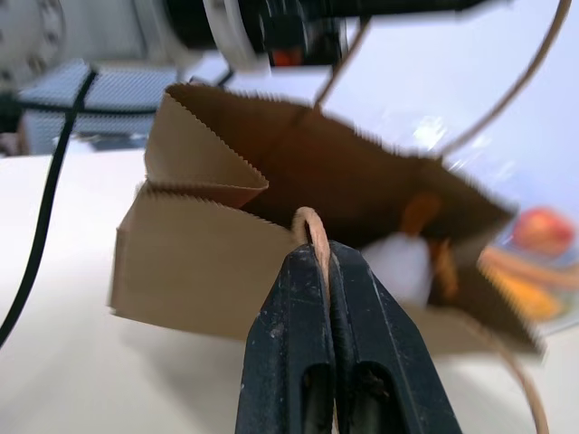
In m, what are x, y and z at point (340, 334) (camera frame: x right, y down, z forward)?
(0.010, 0.021, 0.064)

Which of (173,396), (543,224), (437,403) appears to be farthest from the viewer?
(543,224)

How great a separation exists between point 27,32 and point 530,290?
1.583 ft

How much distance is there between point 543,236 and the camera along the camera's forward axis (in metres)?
0.44

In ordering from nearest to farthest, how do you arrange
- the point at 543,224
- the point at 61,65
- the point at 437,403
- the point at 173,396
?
the point at 437,403, the point at 61,65, the point at 173,396, the point at 543,224

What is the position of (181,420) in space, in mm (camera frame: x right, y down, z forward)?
(-67, 131, 228)

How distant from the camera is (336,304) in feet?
0.23

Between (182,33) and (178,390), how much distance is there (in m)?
0.22

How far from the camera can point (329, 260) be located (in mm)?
80

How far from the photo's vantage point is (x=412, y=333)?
0.06m

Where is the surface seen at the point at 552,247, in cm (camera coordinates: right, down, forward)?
(33.4, 3.7, 44.0)

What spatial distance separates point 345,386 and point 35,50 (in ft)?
0.52

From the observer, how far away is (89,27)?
0.439 ft

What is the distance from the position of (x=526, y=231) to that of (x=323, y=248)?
46.5cm

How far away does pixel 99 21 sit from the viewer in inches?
5.24

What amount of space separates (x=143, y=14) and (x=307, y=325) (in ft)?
0.43

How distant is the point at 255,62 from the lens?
130 mm

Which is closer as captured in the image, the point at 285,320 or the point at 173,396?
the point at 285,320

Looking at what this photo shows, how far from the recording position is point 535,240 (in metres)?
0.44

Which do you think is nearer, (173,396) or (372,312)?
(372,312)

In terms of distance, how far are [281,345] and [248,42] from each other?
0.11 metres

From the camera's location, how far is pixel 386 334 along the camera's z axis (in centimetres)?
6.3
